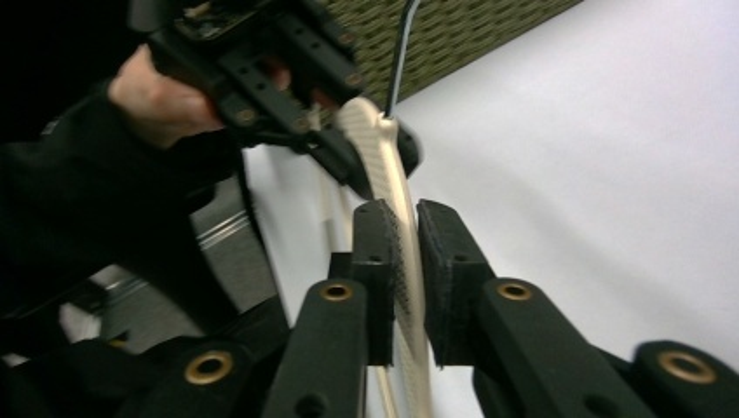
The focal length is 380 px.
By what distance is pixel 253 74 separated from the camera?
16.2 cm

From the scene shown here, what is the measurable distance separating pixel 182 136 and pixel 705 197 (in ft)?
1.036

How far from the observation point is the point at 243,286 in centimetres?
120.3

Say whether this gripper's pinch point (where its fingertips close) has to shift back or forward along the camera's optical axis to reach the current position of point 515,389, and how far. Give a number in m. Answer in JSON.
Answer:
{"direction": "back", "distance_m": 0.056}

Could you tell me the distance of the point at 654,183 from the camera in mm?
227

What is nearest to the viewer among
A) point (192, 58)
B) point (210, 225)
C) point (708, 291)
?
point (192, 58)

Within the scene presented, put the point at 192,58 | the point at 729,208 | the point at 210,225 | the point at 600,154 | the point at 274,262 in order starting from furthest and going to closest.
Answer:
the point at 210,225, the point at 274,262, the point at 600,154, the point at 729,208, the point at 192,58

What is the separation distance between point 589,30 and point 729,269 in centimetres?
26.3

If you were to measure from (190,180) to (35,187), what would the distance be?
0.108 metres

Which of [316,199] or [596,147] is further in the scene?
[316,199]

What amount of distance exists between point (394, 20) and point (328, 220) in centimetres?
18.5

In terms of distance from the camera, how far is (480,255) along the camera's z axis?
7.9 centimetres

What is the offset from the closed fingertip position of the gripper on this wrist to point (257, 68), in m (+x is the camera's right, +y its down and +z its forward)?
(-0.057, -0.067, 0.051)

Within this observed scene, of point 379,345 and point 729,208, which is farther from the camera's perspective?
point 729,208

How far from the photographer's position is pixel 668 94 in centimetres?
26.9

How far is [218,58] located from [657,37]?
351 millimetres

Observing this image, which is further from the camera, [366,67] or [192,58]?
[366,67]

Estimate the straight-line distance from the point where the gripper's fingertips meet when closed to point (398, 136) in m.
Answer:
0.063

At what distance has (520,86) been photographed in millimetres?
333

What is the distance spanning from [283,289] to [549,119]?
0.786 feet

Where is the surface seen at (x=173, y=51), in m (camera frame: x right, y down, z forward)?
(-0.081, -0.065, 0.156)

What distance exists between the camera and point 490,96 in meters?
0.337

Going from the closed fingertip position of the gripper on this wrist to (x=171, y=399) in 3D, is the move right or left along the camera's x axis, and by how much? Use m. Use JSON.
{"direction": "left", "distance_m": 0.035}

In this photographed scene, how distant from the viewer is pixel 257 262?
1253mm

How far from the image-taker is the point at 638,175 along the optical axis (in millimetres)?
234

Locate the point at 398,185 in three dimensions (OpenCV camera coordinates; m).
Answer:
(0.008, -0.007, 0.106)

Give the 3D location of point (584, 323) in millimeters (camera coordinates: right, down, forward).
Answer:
(108, 57, 188)
